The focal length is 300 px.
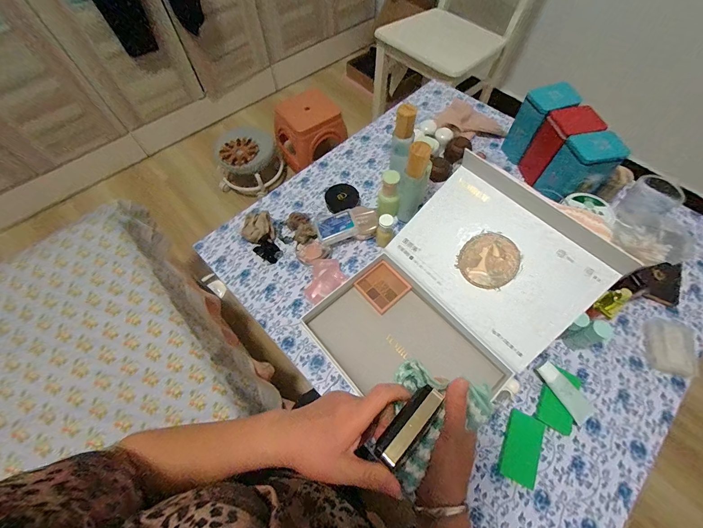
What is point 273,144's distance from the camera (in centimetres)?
127.4

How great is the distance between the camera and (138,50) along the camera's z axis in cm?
114.8

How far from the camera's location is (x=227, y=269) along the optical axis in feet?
1.916

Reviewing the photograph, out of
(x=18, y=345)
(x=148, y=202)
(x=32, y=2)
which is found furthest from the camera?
(x=148, y=202)

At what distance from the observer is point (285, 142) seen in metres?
1.345

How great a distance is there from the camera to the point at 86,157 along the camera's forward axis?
1.259 m

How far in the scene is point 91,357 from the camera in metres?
0.548

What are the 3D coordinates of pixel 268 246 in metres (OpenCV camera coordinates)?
(-0.160, -0.033, 0.584)

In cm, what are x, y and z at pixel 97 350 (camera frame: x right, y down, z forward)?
(-46.6, 15.9, 55.5)

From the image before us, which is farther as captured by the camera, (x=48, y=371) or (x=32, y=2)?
(x=32, y=2)

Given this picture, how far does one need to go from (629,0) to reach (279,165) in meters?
1.681

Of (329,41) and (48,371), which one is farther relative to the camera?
(329,41)

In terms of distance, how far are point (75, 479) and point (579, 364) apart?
632 mm

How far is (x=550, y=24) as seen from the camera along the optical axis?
1331mm

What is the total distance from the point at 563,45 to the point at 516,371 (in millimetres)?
1671

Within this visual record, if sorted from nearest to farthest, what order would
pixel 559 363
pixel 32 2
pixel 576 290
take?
pixel 576 290
pixel 559 363
pixel 32 2

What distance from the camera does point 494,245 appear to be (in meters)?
0.487

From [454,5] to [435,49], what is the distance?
184 millimetres

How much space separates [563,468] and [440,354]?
0.256 metres

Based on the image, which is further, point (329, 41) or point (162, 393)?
point (329, 41)

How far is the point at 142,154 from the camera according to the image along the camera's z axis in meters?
1.431

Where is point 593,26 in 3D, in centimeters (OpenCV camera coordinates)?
(108.2, -106.2, 135.7)

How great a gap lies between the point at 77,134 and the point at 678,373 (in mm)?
1860
